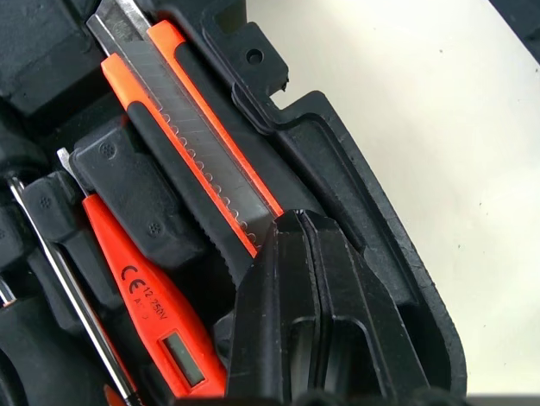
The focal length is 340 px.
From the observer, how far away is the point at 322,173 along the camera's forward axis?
9.8cm

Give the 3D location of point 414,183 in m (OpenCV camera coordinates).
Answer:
(0.051, -0.007, 0.122)

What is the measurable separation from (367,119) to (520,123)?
0.054 meters

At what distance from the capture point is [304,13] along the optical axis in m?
0.127

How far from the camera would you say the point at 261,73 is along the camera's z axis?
0.098 meters

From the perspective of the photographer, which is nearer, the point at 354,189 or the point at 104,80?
the point at 354,189

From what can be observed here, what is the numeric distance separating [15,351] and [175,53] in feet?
0.343

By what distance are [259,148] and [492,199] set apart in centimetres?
8.5

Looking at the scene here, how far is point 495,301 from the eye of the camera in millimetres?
118

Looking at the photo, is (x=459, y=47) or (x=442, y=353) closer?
(x=442, y=353)

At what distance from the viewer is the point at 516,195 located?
0.391 feet

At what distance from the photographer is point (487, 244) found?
0.119 metres

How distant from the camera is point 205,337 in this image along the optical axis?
0.342 ft

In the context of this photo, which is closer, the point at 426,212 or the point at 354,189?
the point at 354,189

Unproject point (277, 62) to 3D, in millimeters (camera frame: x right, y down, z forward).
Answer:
(2, -40, 98)

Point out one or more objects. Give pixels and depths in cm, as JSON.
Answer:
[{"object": "utility knife", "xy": [189, 142], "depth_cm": 10.5}]

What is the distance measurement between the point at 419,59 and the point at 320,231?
0.267 feet

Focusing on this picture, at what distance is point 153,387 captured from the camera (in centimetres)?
10.8
